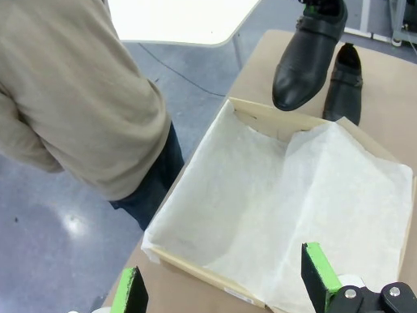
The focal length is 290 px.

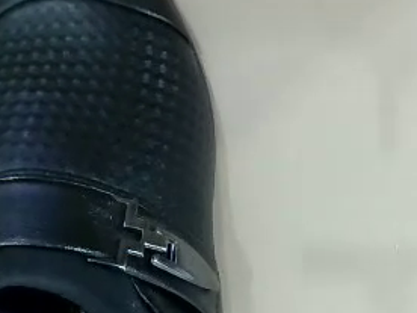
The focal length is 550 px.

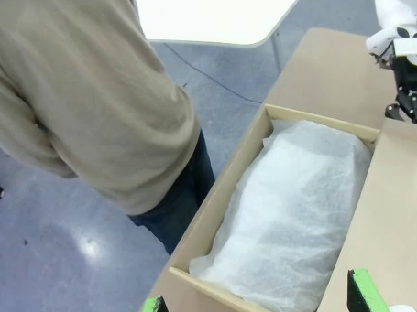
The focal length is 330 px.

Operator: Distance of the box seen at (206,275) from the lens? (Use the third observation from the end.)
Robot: 39.8 cm.
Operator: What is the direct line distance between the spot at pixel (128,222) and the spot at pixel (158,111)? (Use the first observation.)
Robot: 111.9 cm.
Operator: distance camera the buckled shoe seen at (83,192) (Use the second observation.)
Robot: 15.6 cm.
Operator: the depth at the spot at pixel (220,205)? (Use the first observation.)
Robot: 58.8 cm.
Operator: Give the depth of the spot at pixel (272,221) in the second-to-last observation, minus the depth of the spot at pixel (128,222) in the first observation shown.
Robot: -147.3 cm.
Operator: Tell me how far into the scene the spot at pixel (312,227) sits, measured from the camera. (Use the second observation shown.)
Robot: 22.2 cm.
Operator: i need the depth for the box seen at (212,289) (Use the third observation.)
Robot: 40.9 cm.
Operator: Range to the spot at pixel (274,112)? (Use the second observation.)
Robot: 22.3 cm.
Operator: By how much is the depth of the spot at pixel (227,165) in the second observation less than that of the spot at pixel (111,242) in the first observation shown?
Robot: 142.2 cm.
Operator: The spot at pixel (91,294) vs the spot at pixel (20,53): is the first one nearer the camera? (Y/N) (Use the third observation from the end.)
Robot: N.
